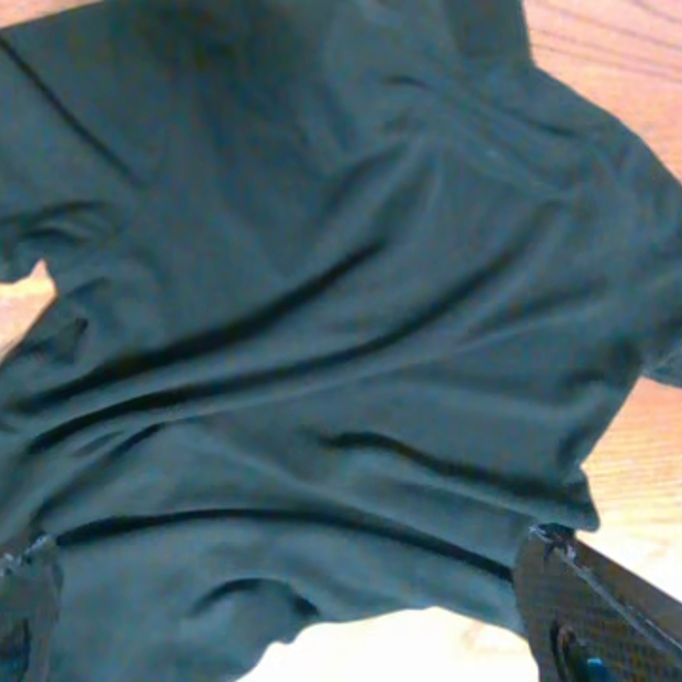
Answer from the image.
how far in front of the tool tip is the black T-shirt at column 385, row 258, along the approach
Measure in centimeters.
approximately 32 centimeters
What's the left-right, up-down, front-back correction to get the jaws on the sleeve at column 31, row 171, in centimeters?
left 14 centimeters, then up 1 centimeter, then forward 27 centimeters
For this frame, decide whether the end effector is aligned with the black T-shirt at column 385, row 258 to within 4.1 centimeters. Reply YES or NO.
NO
